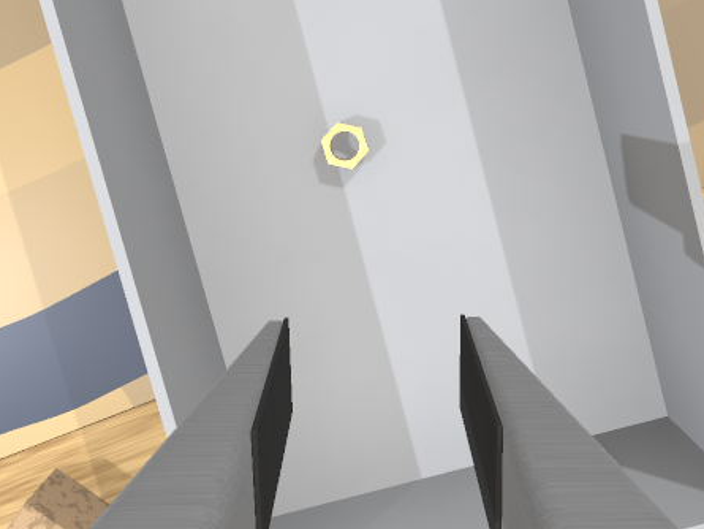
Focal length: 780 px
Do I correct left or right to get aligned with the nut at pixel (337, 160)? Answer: My answer: left.
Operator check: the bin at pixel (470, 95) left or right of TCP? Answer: Should be right.
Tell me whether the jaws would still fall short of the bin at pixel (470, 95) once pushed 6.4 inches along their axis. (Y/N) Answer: N
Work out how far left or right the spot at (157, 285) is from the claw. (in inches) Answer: Maybe 2.2 inches left.
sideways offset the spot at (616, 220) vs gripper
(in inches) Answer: About 3.0 inches right.
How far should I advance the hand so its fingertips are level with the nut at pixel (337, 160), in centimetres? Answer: 10.5 centimetres or so.
